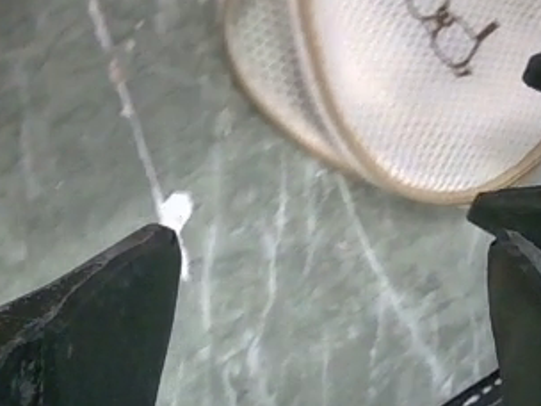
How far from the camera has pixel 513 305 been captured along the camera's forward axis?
11.9cm

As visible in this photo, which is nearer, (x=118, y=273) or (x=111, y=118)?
(x=118, y=273)

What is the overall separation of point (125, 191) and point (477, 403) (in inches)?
7.74

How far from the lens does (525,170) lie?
1.145 ft

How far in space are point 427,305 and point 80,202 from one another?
16.4 centimetres

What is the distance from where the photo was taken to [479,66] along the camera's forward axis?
1.126ft

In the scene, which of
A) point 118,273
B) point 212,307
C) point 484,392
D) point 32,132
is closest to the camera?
point 118,273

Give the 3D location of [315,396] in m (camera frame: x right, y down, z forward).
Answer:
(0.020, 0.080, 0.327)

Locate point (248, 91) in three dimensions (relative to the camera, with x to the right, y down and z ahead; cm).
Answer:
(-0.8, -4.5, 31.4)

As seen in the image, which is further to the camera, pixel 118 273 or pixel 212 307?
pixel 212 307

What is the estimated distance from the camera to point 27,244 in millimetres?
278

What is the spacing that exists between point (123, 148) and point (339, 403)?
0.460 ft

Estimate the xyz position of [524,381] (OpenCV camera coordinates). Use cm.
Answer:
(3.8, 2.7, 11.2)

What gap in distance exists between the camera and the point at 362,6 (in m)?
0.32

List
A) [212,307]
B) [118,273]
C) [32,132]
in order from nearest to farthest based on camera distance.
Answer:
[118,273], [32,132], [212,307]

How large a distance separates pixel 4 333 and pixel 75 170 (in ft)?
0.64

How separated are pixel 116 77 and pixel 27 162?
4.5cm

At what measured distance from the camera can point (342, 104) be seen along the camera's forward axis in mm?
306

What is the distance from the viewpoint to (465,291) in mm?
366

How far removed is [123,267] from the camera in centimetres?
12.0

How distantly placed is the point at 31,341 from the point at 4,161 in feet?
0.64

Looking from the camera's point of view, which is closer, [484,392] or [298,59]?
[298,59]

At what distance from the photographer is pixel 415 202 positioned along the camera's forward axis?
35.4cm
